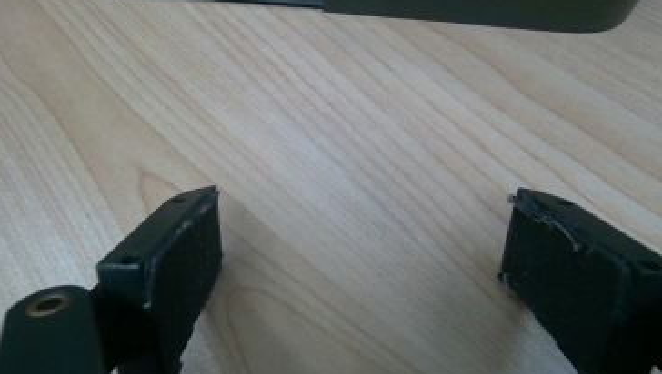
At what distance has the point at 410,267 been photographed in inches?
4.07

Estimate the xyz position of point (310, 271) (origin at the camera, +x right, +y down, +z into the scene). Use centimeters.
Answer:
(-0.6, 2.2, 10.3)

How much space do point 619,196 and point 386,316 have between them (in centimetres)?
7.7

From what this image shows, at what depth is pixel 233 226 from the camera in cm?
10.9

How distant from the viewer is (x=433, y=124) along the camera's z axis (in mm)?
127

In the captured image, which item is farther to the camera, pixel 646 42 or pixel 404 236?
pixel 646 42

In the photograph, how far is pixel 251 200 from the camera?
11.3 cm

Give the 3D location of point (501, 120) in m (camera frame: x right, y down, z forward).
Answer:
(0.055, -0.021, 0.128)

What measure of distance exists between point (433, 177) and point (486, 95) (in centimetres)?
3.9

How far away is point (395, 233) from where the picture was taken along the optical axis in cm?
10.8

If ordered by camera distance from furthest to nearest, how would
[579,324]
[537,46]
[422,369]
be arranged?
[537,46], [422,369], [579,324]

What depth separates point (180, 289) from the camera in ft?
0.23

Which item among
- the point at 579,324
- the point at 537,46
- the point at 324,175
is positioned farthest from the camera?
the point at 537,46

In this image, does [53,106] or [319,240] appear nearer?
[319,240]

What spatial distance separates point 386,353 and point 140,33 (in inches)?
5.50

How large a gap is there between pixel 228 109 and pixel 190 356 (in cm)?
7.6

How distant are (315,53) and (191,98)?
46 millimetres

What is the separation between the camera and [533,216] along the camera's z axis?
0.252 feet

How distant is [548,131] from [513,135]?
1.1cm

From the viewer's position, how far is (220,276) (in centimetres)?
10.2

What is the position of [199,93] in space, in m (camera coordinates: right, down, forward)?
(-0.044, -0.032, 0.133)

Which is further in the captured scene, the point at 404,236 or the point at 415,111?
the point at 415,111

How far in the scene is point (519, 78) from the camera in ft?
0.45
